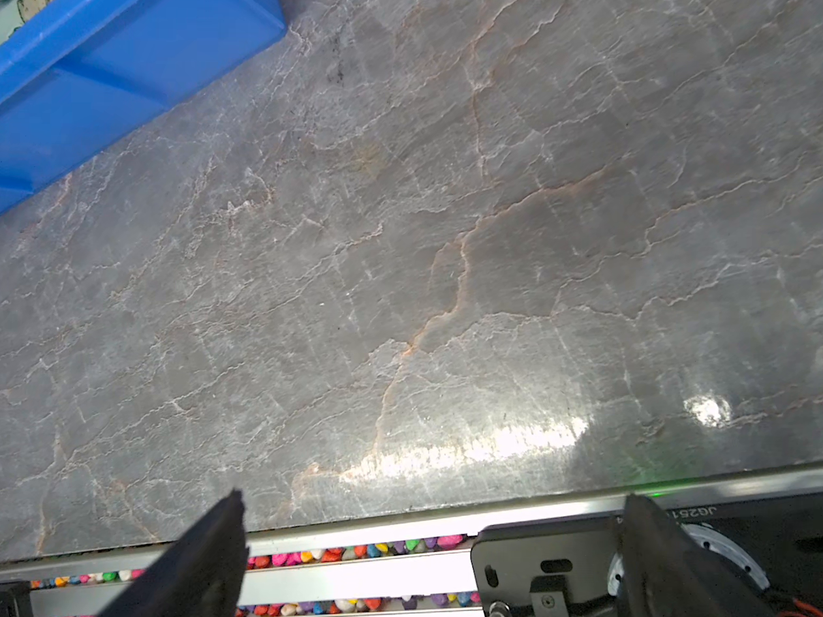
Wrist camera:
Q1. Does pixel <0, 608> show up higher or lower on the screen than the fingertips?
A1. Lower.

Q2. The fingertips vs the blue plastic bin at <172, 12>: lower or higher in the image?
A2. Lower.

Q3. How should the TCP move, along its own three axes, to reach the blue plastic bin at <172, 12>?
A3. 12.8 centimetres to the left, 9.7 centimetres up, 19.2 centimetres forward.

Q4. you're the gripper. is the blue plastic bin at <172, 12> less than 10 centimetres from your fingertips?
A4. No.

